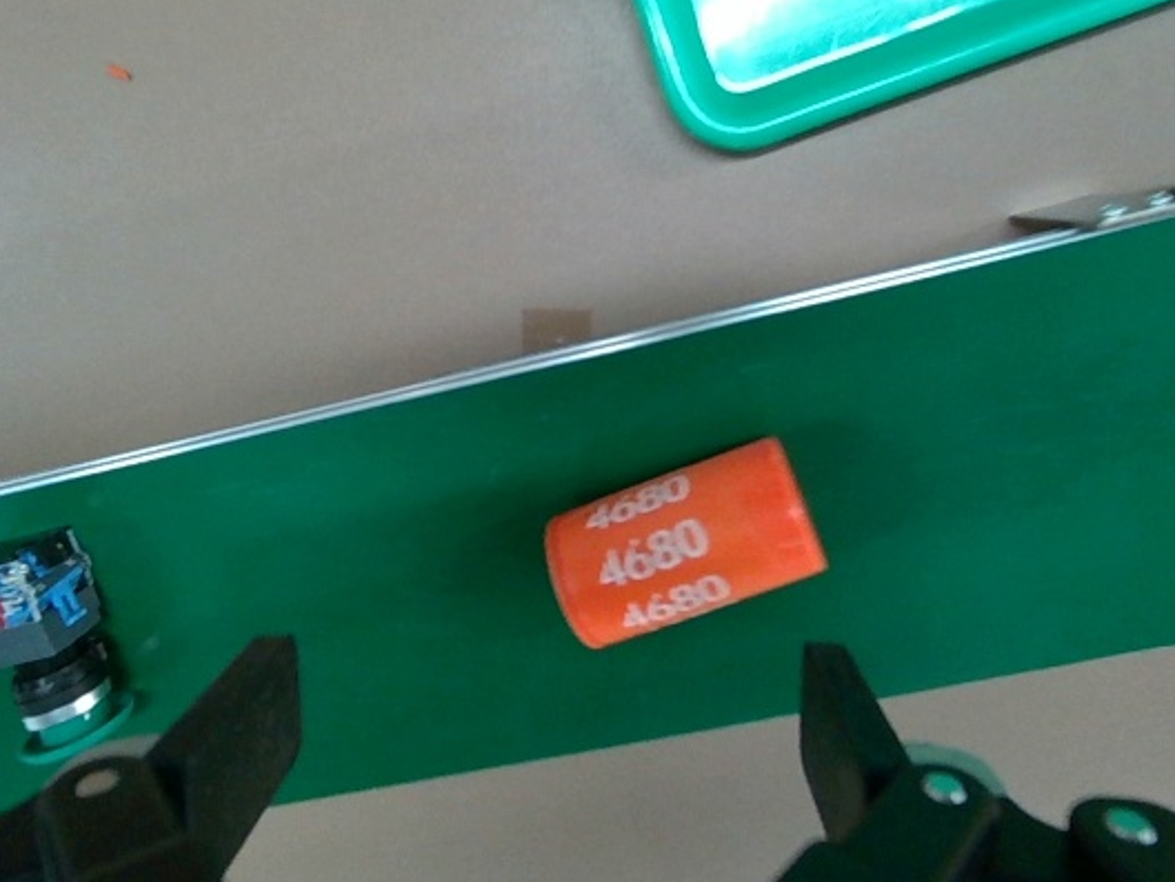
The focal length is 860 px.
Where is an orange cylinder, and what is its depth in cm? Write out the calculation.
Pixel: (709, 536)
Edge pixels: (555, 592), (803, 501)
Size in pixels = √((803 - 555)² + (592 - 501)²) = 264 px
True size ≈ 6.3 cm
Depth = focal length · true size / size in pixels = 860 · 6.3 / 264 = 20.5 cm
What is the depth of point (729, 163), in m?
0.344
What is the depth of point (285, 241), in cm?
36.6
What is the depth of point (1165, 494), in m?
0.288
